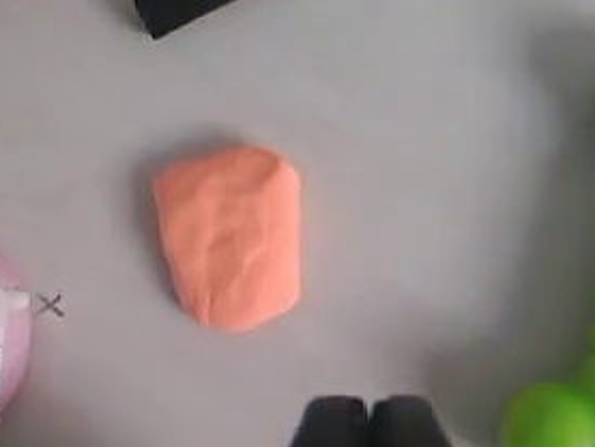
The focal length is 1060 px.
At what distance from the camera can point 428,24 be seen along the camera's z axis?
13.09 inches

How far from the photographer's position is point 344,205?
0.329 metres

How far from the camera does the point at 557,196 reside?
0.324 metres

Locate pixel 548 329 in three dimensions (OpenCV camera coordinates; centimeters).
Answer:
(7.7, 3.2, 32.0)

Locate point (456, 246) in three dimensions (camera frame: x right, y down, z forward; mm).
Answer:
(49, 7, 325)

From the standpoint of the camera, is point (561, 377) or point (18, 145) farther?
point (18, 145)

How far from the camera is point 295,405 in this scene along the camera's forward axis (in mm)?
325

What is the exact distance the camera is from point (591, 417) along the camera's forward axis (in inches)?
11.40

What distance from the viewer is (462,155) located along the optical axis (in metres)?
0.328

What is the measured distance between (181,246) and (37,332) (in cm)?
5.5

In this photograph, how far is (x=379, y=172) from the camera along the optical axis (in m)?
0.329

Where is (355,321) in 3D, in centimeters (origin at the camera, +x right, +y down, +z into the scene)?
(1.8, 3.0, 32.6)

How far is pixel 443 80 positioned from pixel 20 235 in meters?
0.141

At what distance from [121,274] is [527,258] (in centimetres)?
12.6

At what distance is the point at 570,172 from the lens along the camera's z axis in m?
0.324

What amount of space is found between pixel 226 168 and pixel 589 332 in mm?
121

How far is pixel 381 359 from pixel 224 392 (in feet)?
0.160

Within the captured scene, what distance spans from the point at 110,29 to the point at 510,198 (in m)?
0.138

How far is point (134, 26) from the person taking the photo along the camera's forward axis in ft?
1.115
